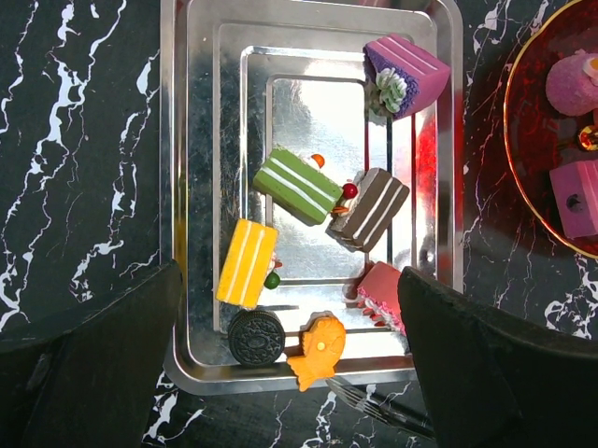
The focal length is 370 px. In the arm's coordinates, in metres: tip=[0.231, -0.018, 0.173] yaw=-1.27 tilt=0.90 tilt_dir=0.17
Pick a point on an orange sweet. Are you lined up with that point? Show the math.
Orange sweet: pixel (324, 340)
Spot straight below the gripper: (261, 254)
Error right in the image ≈ 0.052 m
Error up in the image ≈ -0.071 m
Image right, in the arm's axes = (cos(yaw), sin(yaw)) = (cos(-1.27), sin(-1.27)) = (0.296, -0.955)
Image up, in the arm's axes = (-sin(yaw), cos(yaw)) = (0.955, 0.296)
Move = error right * image right + error up * image up = 0.052 * (0.296, -0.955) + (-0.071) * (0.955, 0.296) = (-0.052, -0.071) m
Target = tip + move = (0.231, -0.018) + (-0.052, -0.071) = (0.179, -0.089) m
Distance to move = sqrt((-0.052)^2 + (-0.071)^2) = 0.088 m
Lined up (within 0.02 m)? 0.088 >= 0.02, so no
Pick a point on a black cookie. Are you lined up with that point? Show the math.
Black cookie: pixel (256, 331)
Spot straight below the gripper: (261, 254)
Error right in the image ≈ -0.003 m
Error up in the image ≈ -0.063 m
Image right, in the arm's axes = (cos(yaw), sin(yaw)) = (cos(-1.27), sin(-1.27)) = (0.296, -0.955)
Image up, in the arm's axes = (-sin(yaw), cos(yaw)) = (0.955, 0.296)
Move = error right * image right + error up * image up = -0.003 * (0.296, -0.955) + (-0.063) * (0.955, 0.296) = (-0.061, -0.016) m
Target = tip + move = (0.231, -0.018) + (-0.061, -0.016) = (0.170, -0.034) m
Distance to move = sqrt((-0.061)^2 + (-0.016)^2) = 0.063 m
Lined up (within 0.02 m)? 0.063 >= 0.02, so no
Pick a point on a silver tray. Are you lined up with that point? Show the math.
Silver tray: pixel (263, 74)
Spot straight below the gripper: (261, 254)
Error right in the image ≈ 0.001 m
Error up in the image ≈ 0.149 m
Image right, in the arm's axes = (cos(yaw), sin(yaw)) = (cos(-1.27), sin(-1.27)) = (0.296, -0.955)
Image up, in the arm's axes = (-sin(yaw), cos(yaw)) = (0.955, 0.296)
Move = error right * image right + error up * image up = 0.001 * (0.296, -0.955) + 0.149 * (0.955, 0.296) = (0.143, 0.043) m
Target = tip + move = (0.231, -0.018) + (0.143, 0.043) = (0.374, 0.025) m
Distance to move = sqrt(0.143^2 + 0.043^2) = 0.149 m
Lined up (within 0.02 m)? 0.149 >= 0.02, so no
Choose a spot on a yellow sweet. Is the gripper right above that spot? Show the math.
Yellow sweet: pixel (244, 274)
Spot straight below the gripper: (261, 254)
Error right in the image ≈ -0.013 m
Error up in the image ≈ -0.016 m
Image right, in the arm's axes = (cos(yaw), sin(yaw)) = (cos(-1.27), sin(-1.27)) = (0.296, -0.955)
Image up, in the arm's axes = (-sin(yaw), cos(yaw)) = (0.955, 0.296)
Move = error right * image right + error up * image up = -0.013 * (0.296, -0.955) + (-0.016) * (0.955, 0.296) = (-0.019, 0.008) m
Target = tip + move = (0.231, -0.018) + (-0.019, 0.008) = (0.212, -0.010) m
Distance to move = sqrt((-0.019)^2 + 0.008^2) = 0.021 m
Lined up (within 0.02 m)? 0.021 >= 0.02, so no
